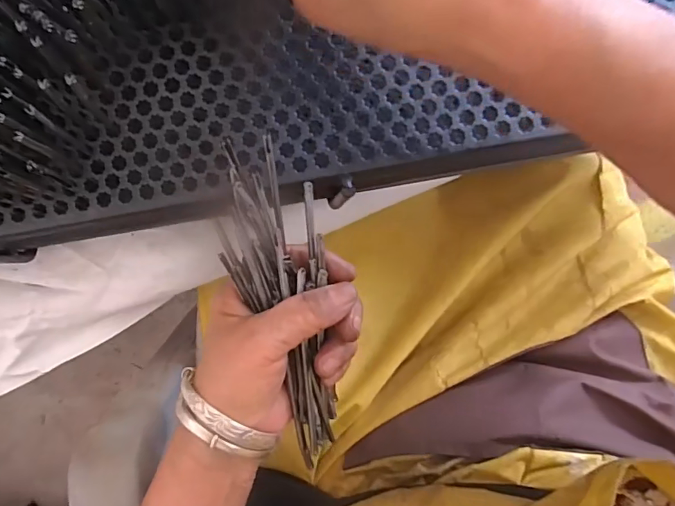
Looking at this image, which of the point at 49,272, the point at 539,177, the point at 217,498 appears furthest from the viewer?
the point at 539,177

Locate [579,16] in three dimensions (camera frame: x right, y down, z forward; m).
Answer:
(0.073, -0.072, 0.160)

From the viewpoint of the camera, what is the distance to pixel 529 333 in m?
0.352

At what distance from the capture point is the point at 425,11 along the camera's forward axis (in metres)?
0.160

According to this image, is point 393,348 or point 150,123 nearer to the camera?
point 150,123

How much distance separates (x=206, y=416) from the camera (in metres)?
0.227

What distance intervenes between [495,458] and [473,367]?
64 millimetres

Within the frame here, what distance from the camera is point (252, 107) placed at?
25.7cm

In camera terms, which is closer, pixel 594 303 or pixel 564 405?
pixel 564 405

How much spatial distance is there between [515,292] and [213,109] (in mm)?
250

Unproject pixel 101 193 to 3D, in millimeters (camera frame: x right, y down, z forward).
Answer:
(-129, -32, 249)

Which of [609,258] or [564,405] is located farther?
[609,258]

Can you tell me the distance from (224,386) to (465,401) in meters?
0.187

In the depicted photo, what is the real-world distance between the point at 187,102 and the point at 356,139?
0.093 m

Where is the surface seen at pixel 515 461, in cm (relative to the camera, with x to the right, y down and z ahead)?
(10.6, 12.6, 29.4)

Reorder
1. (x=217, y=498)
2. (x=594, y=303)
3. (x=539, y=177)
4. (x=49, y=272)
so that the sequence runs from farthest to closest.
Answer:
(x=539, y=177) > (x=594, y=303) > (x=49, y=272) > (x=217, y=498)

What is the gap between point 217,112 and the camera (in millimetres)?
255

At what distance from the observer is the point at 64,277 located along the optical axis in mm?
323

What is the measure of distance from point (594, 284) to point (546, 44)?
0.261m

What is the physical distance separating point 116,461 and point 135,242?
0.489 feet

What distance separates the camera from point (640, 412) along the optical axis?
34.5cm

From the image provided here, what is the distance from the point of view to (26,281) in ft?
1.046

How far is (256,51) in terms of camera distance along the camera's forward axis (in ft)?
0.839
